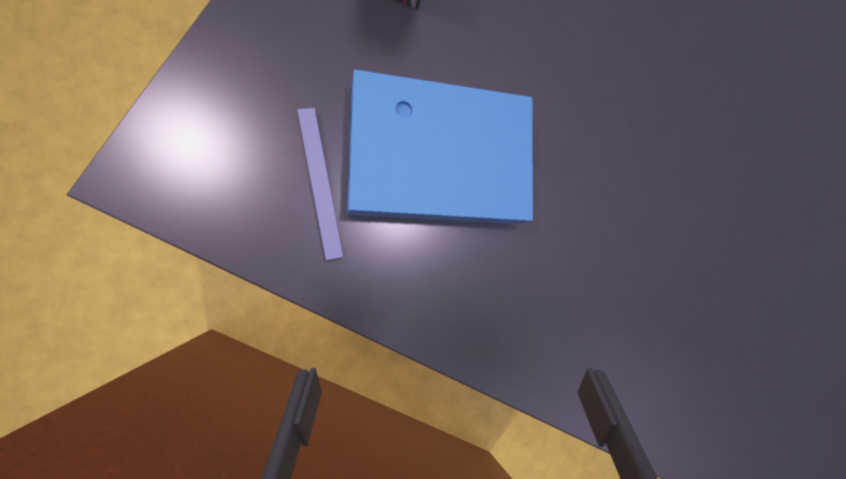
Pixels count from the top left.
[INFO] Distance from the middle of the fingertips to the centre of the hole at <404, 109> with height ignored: 0.20 m
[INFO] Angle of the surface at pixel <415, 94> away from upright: 90 degrees
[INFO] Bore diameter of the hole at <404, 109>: 0.02 m
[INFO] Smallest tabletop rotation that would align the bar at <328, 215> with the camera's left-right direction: 78 degrees
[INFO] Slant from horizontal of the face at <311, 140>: 0 degrees
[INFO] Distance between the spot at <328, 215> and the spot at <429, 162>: 0.11 m
